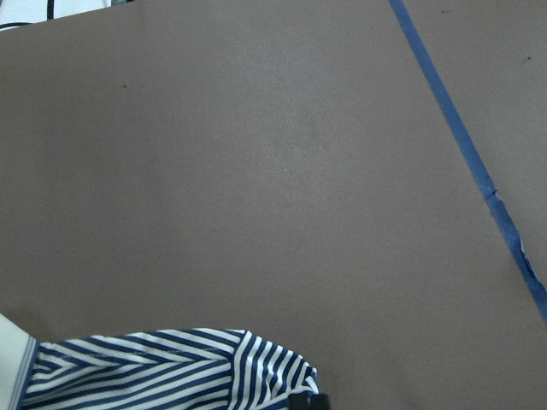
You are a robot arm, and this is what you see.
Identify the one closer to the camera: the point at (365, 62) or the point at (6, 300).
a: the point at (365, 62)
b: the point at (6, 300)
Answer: b
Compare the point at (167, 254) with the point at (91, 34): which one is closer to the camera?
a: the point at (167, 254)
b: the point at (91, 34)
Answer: a
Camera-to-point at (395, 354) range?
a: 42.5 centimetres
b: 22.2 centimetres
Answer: b
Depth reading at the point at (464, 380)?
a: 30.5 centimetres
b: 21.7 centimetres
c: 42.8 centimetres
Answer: b
